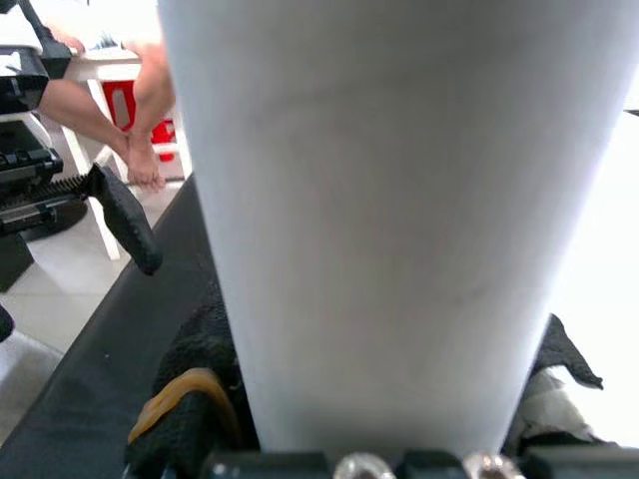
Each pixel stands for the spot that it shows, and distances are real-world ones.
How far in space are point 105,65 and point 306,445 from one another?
110.6 centimetres

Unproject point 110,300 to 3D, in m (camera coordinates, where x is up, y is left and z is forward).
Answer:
(-0.052, 0.166, 0.315)

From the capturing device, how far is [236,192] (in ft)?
0.180

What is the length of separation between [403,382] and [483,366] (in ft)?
0.042

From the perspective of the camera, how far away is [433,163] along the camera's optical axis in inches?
1.87

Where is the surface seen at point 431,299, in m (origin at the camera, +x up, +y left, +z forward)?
(-0.009, -0.015, 0.056)

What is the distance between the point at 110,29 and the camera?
95.5 cm

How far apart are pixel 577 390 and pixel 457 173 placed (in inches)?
1.62

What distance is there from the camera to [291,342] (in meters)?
0.063

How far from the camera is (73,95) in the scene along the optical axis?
36.41 inches

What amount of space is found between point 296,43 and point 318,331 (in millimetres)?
39

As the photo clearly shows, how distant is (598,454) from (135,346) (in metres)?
0.298

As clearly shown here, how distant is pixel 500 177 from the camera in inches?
1.92

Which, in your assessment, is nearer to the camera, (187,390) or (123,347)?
(187,390)

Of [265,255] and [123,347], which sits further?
[123,347]

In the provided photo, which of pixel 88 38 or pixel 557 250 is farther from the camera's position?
pixel 88 38

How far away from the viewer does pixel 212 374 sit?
65 millimetres

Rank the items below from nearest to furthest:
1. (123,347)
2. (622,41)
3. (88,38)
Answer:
(622,41) < (123,347) < (88,38)

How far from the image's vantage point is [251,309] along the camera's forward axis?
6.4 centimetres

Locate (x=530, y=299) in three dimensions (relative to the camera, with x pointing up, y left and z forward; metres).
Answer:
(-0.010, -0.031, 0.060)

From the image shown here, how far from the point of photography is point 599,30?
0.044 metres

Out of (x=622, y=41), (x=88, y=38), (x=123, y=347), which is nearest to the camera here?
(x=622, y=41)
